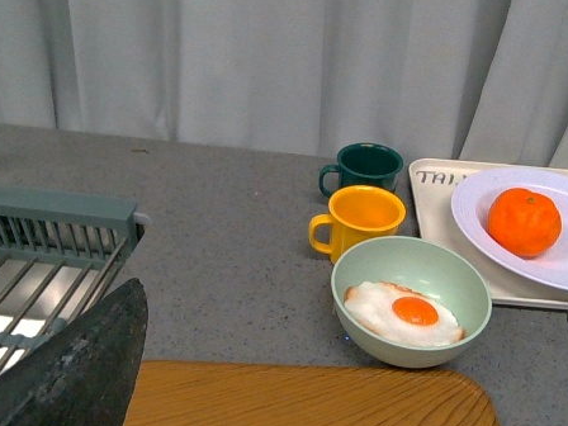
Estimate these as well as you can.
(1) Point to an orange.
Solution: 525,222
(2) Can you tell how far pixel 247,341 is from the camera?
Solution: I'd estimate 440 mm.
(3) Guess how far pixel 430,329 is from the lens.
Solution: About 426 mm.
(4) Give a pixel on a pale green bowl, and its distance along the optical axis in millimeters.
Solution: 412,355, 383 mm
